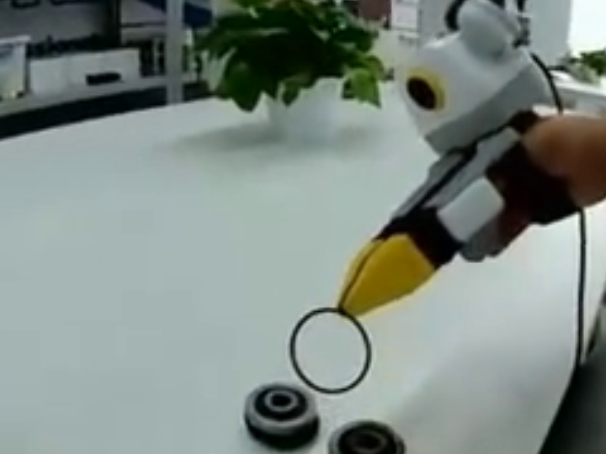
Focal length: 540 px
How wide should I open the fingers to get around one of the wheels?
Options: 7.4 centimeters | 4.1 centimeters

4.1 centimeters

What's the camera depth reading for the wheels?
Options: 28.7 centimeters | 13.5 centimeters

28.7 centimeters

